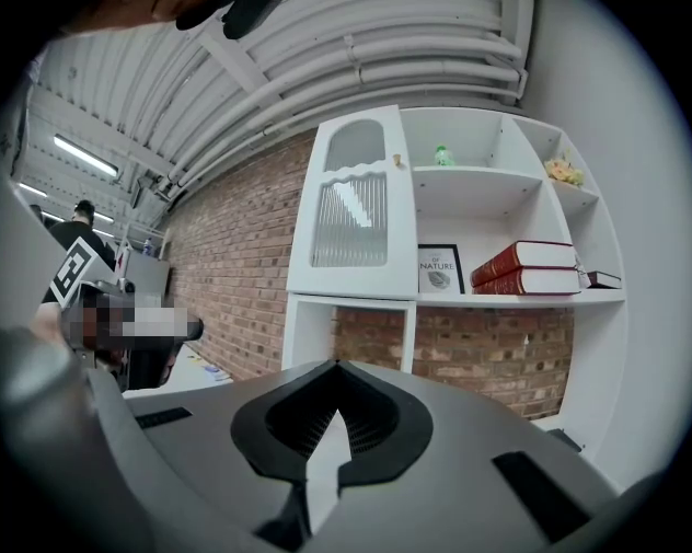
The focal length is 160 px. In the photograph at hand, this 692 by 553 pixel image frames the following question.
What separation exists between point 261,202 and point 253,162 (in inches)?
24.26

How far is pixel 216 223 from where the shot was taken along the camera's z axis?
1.18m

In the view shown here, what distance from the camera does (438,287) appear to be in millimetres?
475

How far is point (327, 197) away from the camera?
419mm

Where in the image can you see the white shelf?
(509, 300)

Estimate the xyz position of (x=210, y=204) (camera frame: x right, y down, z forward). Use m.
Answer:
(-1.379, -0.746, 1.328)

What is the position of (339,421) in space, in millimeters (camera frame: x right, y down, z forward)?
(-19, 528, 489)

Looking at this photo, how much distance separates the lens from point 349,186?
0.40 meters

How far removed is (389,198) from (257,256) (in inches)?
32.57

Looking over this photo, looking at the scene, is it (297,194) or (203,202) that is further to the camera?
(203,202)

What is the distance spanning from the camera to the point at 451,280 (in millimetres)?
469

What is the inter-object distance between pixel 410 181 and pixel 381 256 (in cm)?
19.8

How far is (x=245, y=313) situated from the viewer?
84.6 cm

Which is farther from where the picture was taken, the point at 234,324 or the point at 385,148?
the point at 234,324

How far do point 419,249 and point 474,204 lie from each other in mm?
238

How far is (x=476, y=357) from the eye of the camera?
1.538 ft

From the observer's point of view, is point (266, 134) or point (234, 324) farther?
point (266, 134)

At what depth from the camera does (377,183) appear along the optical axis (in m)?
0.38
